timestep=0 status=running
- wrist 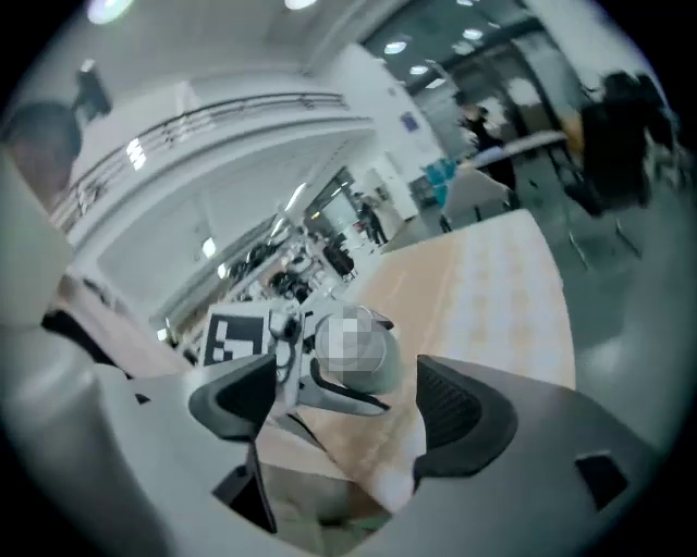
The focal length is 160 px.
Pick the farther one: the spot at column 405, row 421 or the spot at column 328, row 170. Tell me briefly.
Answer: It would be the spot at column 328, row 170.
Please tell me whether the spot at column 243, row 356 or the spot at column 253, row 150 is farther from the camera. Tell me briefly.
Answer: The farther one is the spot at column 253, row 150.
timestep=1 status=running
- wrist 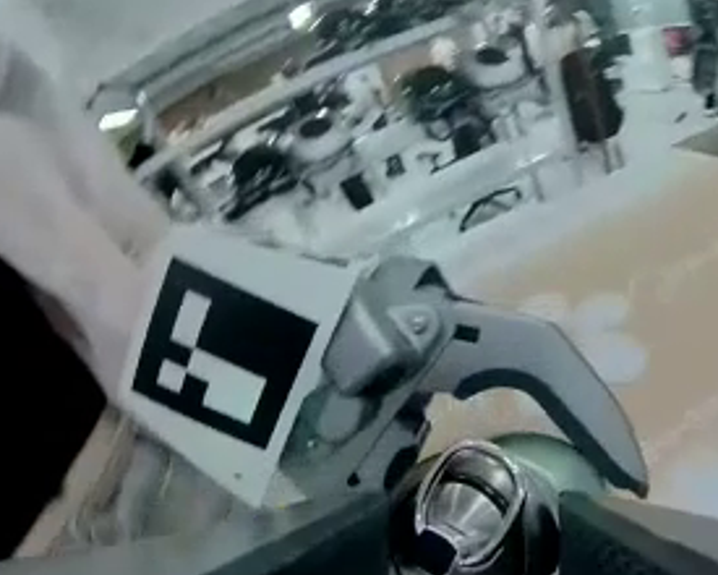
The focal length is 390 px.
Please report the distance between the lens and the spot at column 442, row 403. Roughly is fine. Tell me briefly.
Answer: Maybe 401 mm.
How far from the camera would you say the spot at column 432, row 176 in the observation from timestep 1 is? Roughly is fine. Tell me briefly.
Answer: It's roughly 2095 mm from the lens.
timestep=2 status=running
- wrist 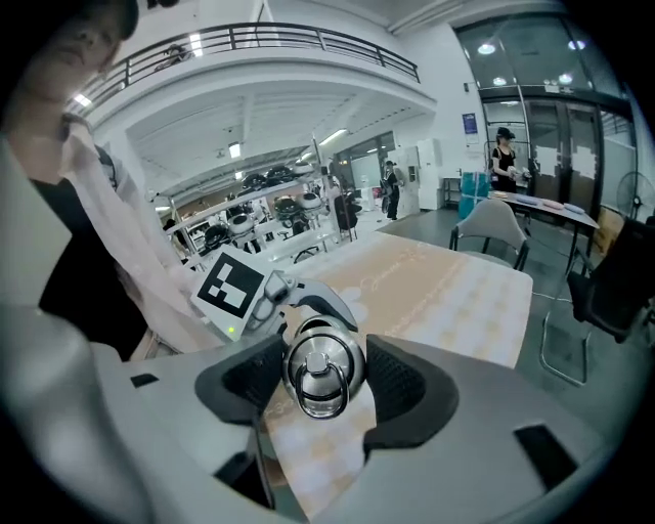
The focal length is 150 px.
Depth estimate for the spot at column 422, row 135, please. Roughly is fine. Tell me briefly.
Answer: Somewhere near 2876 mm.
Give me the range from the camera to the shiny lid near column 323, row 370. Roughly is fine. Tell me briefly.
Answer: It's roughly 75 mm from the lens.
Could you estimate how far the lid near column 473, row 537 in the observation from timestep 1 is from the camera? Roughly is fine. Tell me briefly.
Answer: It's roughly 98 mm from the lens.
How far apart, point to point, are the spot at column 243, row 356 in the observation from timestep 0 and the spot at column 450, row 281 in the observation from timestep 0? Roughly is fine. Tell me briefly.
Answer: About 422 mm apart.
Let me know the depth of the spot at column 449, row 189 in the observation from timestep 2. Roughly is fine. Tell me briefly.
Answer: It's about 2927 mm away.
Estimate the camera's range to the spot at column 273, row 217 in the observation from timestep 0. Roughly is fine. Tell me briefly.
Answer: Somewhere near 2022 mm.
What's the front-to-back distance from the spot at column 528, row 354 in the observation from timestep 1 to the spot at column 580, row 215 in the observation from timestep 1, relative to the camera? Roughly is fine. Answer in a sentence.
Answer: The spot at column 580, row 215 in the observation from timestep 1 is 404 mm farther back.
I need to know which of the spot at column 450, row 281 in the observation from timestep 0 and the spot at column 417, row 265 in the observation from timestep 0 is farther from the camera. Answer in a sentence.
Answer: My answer is the spot at column 417, row 265 in the observation from timestep 0.
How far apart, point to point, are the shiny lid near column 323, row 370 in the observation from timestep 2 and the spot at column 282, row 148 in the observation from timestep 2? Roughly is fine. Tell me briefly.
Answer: 2139 mm or so.
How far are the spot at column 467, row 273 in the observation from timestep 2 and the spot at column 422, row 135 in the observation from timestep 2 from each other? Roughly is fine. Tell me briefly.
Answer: My estimate is 4534 mm.
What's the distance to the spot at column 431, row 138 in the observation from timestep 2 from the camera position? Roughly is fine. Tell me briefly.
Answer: Its depth is about 2600 mm.
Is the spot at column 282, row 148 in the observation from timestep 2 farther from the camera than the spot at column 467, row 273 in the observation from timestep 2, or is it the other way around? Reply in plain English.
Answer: The spot at column 282, row 148 in the observation from timestep 2, by depth.
